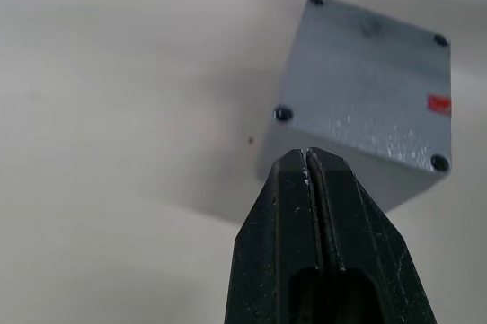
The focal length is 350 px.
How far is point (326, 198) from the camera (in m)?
0.069
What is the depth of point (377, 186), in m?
0.143
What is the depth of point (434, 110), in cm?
14.3
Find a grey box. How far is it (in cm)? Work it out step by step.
Position in the image: (366, 91)
Opposite edges: (281, 83), (450, 135)
Size in pixels = √((450 - 281)² + (135 - 83)²) = 177 px
Physical size ≈ 7.0 cm
Depth = focal length · physical size / size in pixels = 350 · 7.0 / 177 = 13.8 cm
